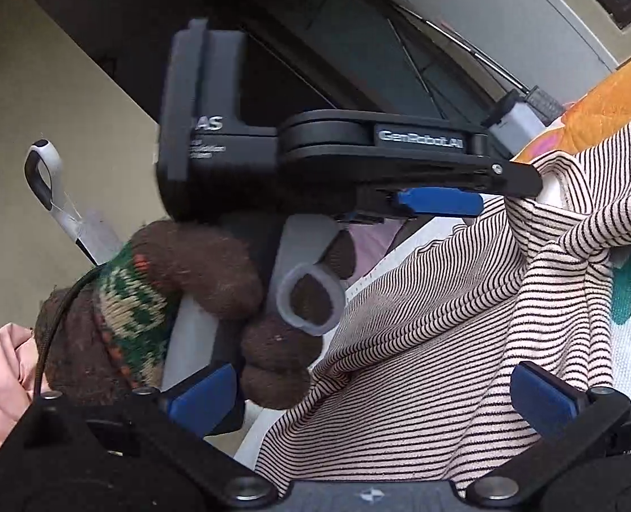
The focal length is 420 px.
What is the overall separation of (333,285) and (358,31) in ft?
7.353

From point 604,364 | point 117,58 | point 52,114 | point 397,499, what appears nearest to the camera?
point 397,499

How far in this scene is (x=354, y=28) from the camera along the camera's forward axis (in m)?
2.046

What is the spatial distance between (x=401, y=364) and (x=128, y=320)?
7.51 inches

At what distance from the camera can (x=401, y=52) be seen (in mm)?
2082

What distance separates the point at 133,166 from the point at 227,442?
2.192 feet

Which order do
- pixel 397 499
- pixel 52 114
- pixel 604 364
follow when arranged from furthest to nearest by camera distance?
1. pixel 52 114
2. pixel 604 364
3. pixel 397 499

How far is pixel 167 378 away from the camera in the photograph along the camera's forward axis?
17.4cm

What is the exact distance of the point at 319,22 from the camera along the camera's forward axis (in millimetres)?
2032

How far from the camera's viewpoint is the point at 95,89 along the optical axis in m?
0.980

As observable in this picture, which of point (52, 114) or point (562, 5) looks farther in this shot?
point (562, 5)

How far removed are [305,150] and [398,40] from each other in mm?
2281

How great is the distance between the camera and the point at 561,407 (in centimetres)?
8.6

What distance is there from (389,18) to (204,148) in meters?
2.318

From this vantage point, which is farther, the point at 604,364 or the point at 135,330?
the point at 135,330

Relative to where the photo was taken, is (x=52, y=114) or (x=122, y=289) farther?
(x=52, y=114)

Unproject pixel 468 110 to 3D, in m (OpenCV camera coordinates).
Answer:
(0.822, -0.815, 2.123)

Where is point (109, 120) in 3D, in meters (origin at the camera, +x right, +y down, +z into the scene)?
(-0.545, -0.349, 0.967)

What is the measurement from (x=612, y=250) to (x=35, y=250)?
3.249ft

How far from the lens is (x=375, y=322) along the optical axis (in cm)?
32.5

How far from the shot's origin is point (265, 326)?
0.175 metres

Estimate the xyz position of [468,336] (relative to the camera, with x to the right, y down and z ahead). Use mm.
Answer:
(89, 48, 234)

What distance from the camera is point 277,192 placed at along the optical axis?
0.169m
